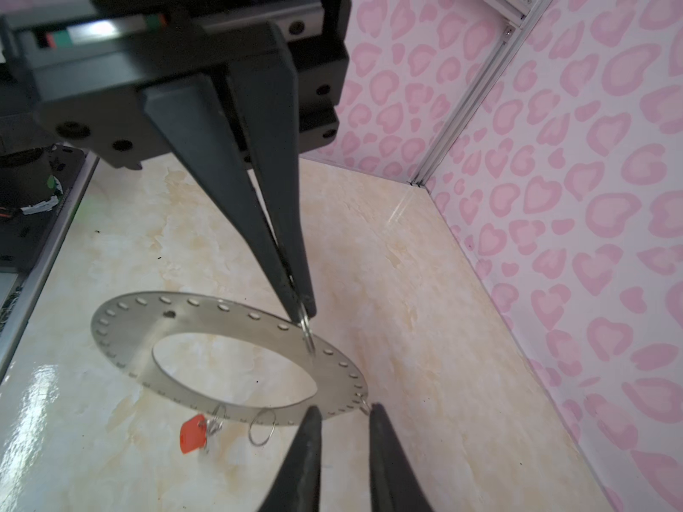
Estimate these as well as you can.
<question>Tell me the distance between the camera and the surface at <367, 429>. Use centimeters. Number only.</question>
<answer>34.2</answer>
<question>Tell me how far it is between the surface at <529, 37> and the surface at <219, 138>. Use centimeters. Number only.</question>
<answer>81.4</answer>
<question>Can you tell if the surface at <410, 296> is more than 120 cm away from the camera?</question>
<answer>No.</answer>
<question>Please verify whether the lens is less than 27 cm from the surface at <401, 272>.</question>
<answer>No.</answer>
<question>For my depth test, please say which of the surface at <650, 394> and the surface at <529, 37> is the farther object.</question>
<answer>surface at <529, 37></answer>
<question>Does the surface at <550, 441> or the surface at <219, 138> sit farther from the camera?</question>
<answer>surface at <550, 441></answer>
